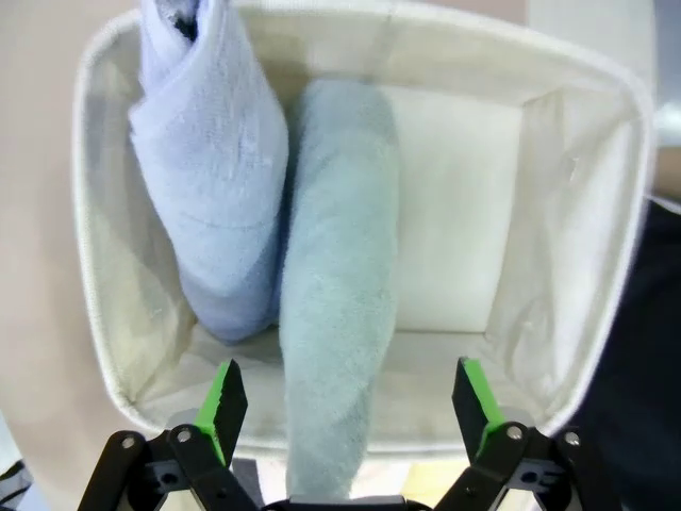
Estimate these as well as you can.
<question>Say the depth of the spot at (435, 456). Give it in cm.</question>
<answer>20.2 cm</answer>
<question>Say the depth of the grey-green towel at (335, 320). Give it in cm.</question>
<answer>16.6 cm</answer>
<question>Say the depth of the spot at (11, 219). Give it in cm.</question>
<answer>28.7 cm</answer>
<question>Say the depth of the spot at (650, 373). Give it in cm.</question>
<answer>23.8 cm</answer>
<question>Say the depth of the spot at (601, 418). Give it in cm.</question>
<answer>27.5 cm</answer>
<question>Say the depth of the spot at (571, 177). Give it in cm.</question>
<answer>21.1 cm</answer>
